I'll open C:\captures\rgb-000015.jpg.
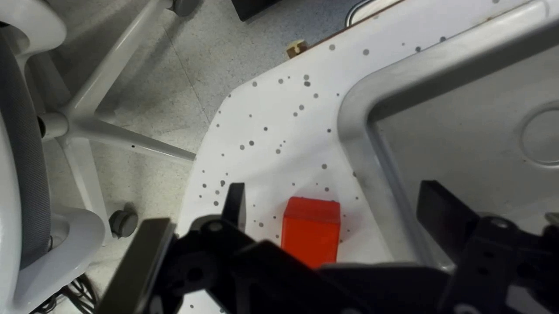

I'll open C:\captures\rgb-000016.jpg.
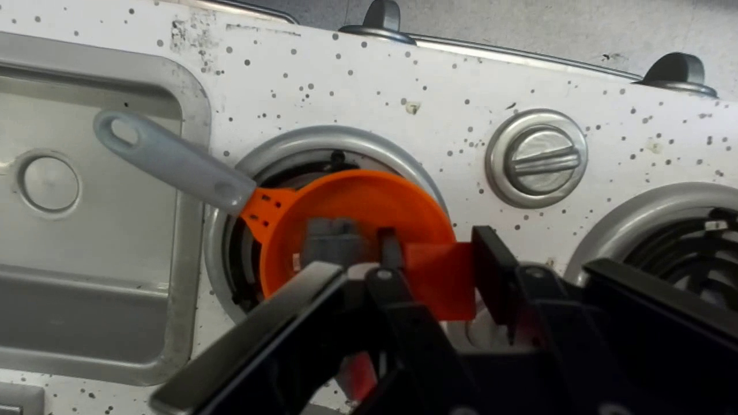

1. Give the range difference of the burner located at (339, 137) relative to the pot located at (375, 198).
0.035m
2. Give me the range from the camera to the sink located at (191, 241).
0.236m
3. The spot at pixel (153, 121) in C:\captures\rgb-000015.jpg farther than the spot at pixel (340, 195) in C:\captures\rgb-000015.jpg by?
0.618m
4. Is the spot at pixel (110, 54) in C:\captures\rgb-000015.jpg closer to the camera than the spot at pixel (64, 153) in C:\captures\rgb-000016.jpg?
No
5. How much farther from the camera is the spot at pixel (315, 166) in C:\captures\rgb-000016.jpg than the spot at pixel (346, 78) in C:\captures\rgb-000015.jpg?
0.053m
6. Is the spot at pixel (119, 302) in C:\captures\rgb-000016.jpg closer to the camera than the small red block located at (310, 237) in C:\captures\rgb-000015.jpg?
No
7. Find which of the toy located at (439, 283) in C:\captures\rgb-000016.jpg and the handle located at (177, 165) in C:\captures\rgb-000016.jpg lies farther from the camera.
The handle
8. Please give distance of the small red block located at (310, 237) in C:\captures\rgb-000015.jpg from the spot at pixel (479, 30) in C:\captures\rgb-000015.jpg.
0.123m
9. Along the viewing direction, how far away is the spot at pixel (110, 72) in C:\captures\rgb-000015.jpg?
0.628m
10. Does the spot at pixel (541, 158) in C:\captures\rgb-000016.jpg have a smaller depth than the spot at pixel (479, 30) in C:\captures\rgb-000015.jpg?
No
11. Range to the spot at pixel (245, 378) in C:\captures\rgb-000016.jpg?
0.084m
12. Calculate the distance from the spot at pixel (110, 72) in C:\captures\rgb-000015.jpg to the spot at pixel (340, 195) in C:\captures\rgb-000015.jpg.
0.609m
